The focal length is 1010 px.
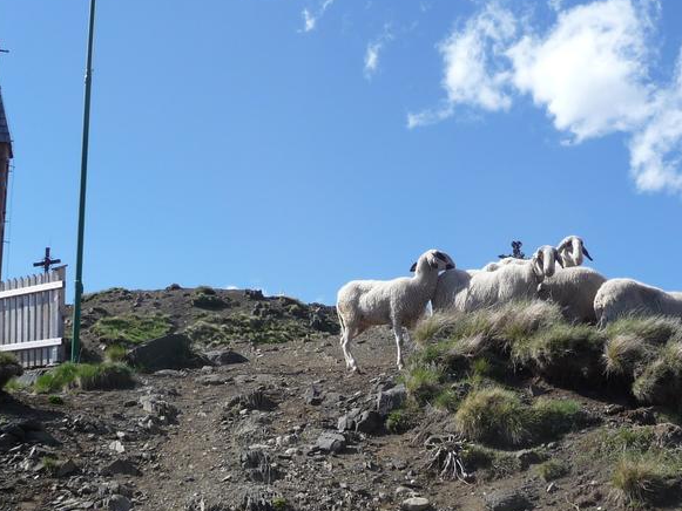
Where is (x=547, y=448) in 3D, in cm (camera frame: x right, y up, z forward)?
(226, -212, 1090)

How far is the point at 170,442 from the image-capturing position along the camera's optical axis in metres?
13.0

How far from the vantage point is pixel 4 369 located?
1431 centimetres

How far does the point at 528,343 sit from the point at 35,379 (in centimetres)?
838

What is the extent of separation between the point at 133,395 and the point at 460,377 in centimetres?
542

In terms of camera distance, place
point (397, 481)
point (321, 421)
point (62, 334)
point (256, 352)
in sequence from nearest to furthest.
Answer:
1. point (397, 481)
2. point (321, 421)
3. point (62, 334)
4. point (256, 352)

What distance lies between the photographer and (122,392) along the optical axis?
16.1 metres

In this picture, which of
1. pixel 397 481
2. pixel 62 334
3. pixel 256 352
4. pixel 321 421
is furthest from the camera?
pixel 256 352

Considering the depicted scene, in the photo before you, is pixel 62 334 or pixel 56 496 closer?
pixel 56 496

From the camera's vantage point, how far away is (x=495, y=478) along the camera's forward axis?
10633mm

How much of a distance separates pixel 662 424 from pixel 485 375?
2805 millimetres

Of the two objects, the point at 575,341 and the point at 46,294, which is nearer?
the point at 575,341

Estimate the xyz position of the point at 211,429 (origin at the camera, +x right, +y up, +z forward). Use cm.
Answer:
(-171, -232, 1339)

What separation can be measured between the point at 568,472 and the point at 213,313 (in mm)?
25068

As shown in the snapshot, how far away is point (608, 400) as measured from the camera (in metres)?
12.2

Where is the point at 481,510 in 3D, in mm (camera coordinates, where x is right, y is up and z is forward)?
(1415, -2567, 10001)

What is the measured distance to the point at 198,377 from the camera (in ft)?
56.9

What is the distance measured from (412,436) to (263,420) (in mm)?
2262

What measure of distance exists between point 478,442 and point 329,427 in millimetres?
2192

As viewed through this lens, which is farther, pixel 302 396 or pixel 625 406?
pixel 302 396

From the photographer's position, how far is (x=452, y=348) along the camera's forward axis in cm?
1352

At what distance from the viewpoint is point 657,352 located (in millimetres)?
11887

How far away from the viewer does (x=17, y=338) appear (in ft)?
60.3
